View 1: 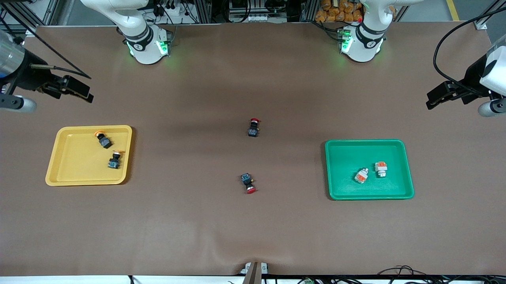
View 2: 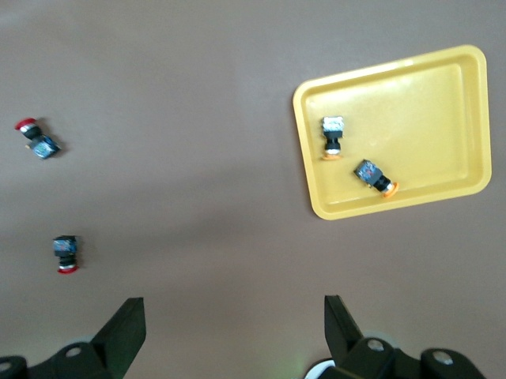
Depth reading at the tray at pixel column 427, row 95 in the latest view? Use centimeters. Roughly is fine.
56
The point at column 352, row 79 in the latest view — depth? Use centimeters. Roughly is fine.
54
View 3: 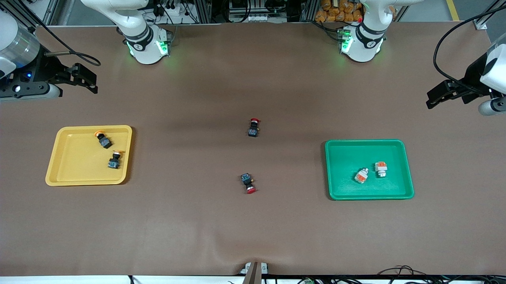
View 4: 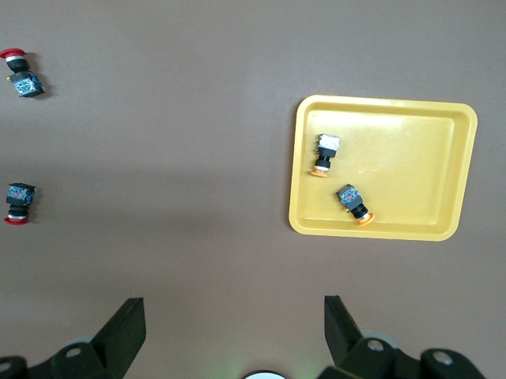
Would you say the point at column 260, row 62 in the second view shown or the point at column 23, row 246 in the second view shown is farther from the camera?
point at column 23, row 246 in the second view shown
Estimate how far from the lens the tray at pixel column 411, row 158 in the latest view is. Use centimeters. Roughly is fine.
60
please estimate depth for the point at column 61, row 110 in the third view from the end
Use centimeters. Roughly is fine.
61
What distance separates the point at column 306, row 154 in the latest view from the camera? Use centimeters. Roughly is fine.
60
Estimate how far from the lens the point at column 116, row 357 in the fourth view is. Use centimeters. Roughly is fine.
12
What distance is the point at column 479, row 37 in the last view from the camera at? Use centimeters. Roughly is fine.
55
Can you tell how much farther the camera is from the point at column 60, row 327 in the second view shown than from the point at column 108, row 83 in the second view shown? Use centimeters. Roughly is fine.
14
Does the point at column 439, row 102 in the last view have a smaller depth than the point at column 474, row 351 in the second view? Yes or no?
Yes.
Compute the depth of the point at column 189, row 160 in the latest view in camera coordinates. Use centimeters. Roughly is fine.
60
